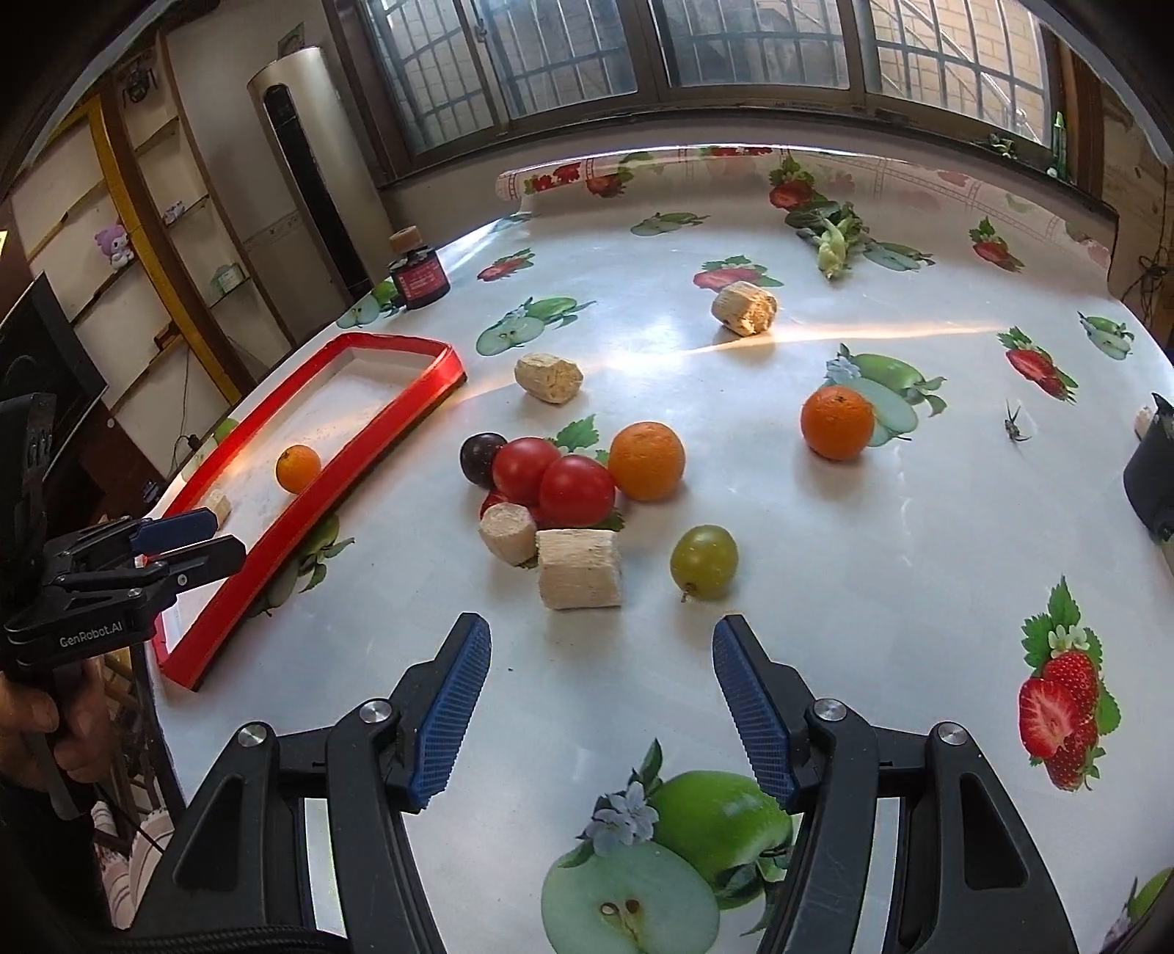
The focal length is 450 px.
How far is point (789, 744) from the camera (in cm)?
6.8
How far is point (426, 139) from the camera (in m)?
1.522
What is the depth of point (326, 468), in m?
0.234
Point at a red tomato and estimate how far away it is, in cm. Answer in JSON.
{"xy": [577, 494], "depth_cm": 18.9}
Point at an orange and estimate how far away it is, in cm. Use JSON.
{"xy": [646, 459], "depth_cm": 19.0}
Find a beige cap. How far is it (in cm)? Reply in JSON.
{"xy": [405, 240], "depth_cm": 39.2}
